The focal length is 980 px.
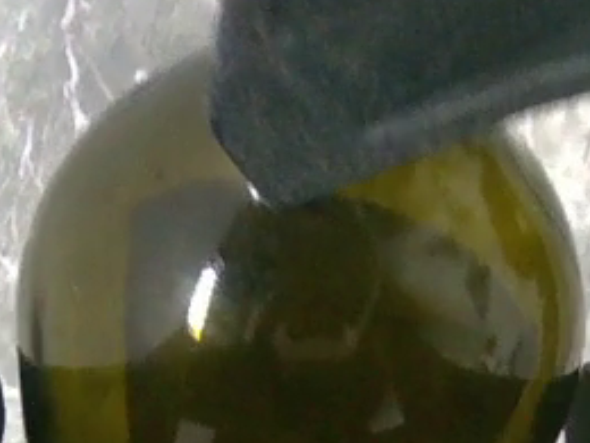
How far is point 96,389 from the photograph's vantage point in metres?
0.11

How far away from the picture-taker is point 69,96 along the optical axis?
1.077ft

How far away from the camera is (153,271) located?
0.11 m

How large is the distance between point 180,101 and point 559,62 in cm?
5.5

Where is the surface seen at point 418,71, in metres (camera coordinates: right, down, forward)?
(0.010, -0.012, 0.077)

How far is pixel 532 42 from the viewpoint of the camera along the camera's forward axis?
72 mm

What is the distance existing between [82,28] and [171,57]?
0.112ft

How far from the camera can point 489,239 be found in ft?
0.37

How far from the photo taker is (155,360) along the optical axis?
0.355 ft

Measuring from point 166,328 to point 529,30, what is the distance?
0.177 ft

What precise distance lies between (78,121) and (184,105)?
0.716 feet

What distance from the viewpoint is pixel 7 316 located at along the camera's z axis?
312 mm

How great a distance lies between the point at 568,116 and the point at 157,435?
215 millimetres

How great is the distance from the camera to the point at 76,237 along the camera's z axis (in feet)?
0.38

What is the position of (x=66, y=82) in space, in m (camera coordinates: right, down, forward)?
(-0.075, -0.046, 0.330)

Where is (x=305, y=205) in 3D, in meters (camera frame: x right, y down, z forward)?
(0.001, -0.002, 0.104)

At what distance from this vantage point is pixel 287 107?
3.33 inches
